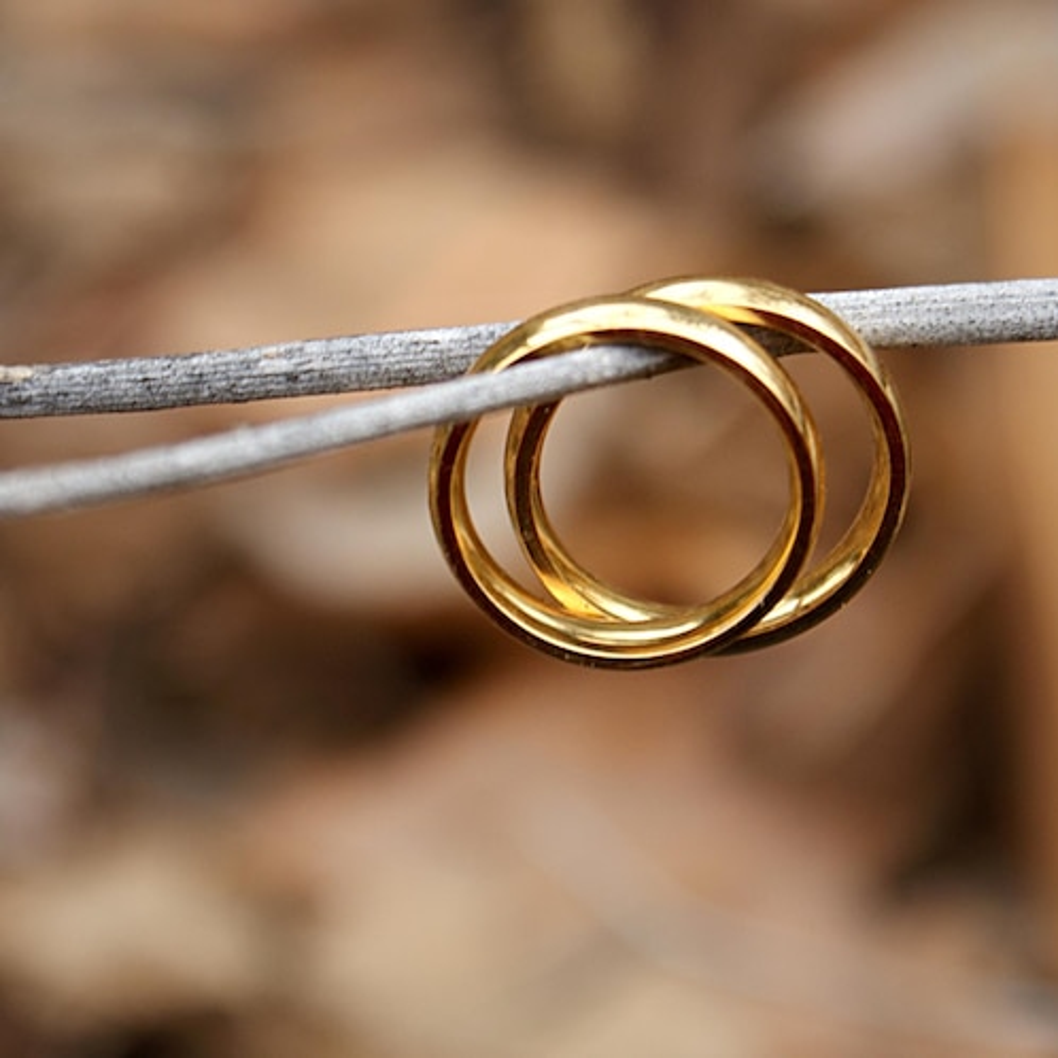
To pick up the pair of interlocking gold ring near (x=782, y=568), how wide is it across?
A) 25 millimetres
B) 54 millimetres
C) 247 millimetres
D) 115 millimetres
A
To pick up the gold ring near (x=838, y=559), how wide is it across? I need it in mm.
21 millimetres.
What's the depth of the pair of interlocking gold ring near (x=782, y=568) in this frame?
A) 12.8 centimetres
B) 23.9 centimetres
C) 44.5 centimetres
A
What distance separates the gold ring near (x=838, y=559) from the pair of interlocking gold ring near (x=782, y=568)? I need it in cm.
0.8 centimetres.
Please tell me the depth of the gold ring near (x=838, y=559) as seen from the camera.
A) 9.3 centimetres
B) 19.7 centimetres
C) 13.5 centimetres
C
